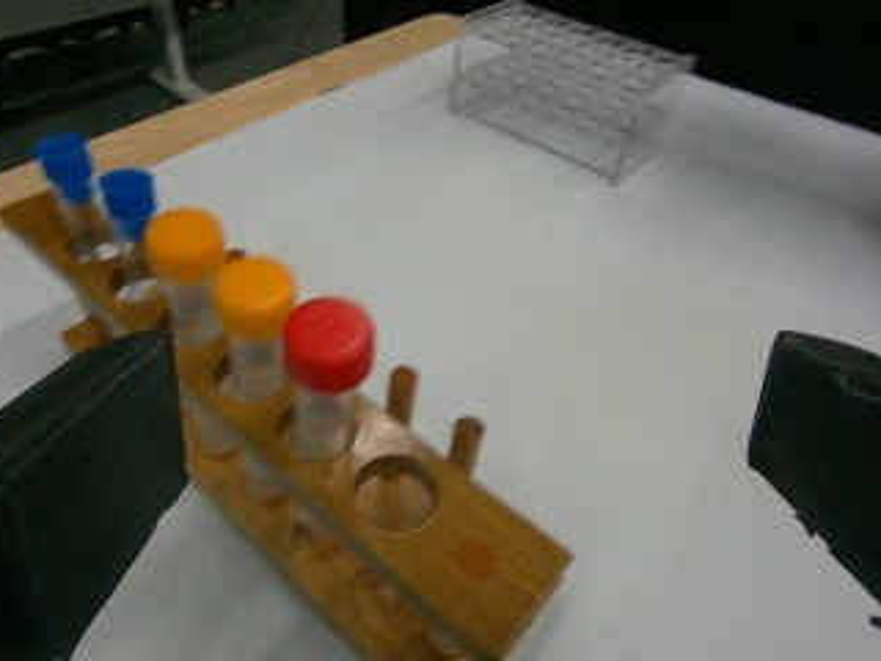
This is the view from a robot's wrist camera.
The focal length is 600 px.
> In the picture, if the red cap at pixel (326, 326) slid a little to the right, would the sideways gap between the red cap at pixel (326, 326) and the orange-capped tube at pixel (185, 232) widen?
Yes.
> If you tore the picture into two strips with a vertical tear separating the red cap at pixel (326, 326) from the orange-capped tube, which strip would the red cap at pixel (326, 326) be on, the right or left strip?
Right.
